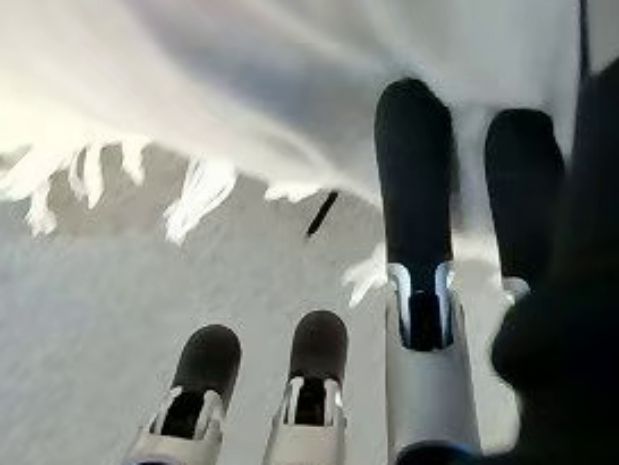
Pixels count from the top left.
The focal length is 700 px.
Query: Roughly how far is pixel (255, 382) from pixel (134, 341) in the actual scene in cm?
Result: 7.5cm
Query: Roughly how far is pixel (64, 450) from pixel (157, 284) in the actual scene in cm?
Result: 9.5cm
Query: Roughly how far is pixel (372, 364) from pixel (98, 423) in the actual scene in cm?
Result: 15.8cm
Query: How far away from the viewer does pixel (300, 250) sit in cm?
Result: 40.8cm, roughly.
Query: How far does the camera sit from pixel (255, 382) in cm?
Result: That's 42.1cm.
